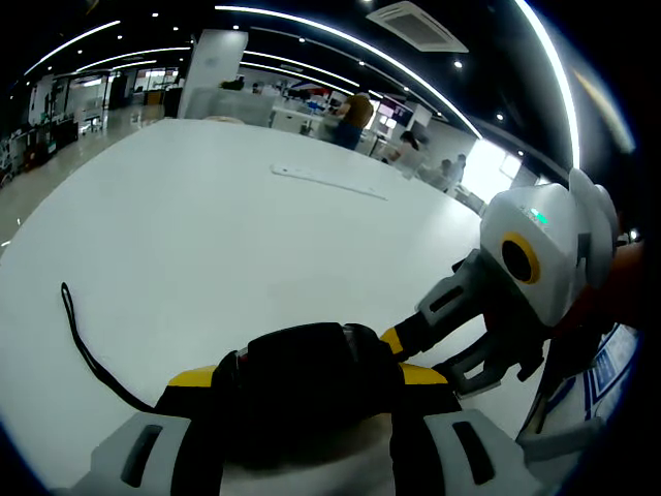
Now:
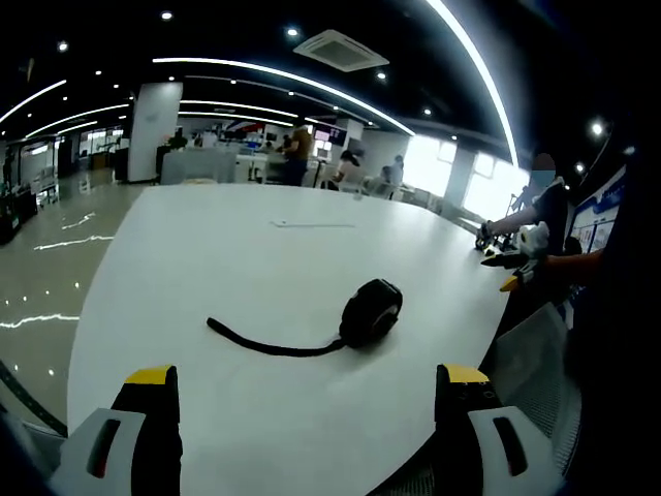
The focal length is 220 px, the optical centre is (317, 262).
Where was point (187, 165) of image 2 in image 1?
[219, 104]
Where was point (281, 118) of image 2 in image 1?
[349, 87]
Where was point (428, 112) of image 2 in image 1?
[500, 117]
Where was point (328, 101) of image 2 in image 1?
[399, 80]
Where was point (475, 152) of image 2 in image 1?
[538, 175]
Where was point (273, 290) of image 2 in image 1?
[180, 257]
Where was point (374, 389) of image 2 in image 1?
out of view
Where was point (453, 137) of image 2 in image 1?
[520, 153]
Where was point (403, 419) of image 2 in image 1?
out of view
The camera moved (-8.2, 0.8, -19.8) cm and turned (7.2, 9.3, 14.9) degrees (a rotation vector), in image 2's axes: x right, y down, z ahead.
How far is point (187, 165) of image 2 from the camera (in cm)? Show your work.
Same point in image 1: (219, 104)
Lens distortion: too large to triangulate
Depth ≈ 98.0 cm
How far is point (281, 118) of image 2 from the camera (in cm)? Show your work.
Same point in image 1: (349, 87)
Lens distortion: too large to triangulate
Depth ≈ 561.3 cm
